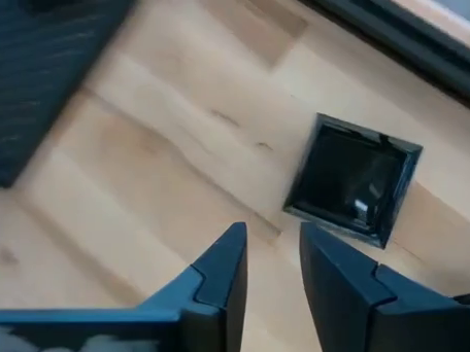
Prompt: Keeping the camera still, which direction would the black perforated tray at 25,53 have to move to be centred left-to-right in the image? Answer left or right.
Response: Right.

Prompt: To bring the black perforated tray at 25,53 over to the glossy black square dish at 347,191, does the robot need to move it down or up in the image?
Response: Down.

Prompt: Horizontally in the photo, is the path from the black perforated tray at 25,53 to the glossy black square dish at 347,191 to the right or to the left?
Response: Right.

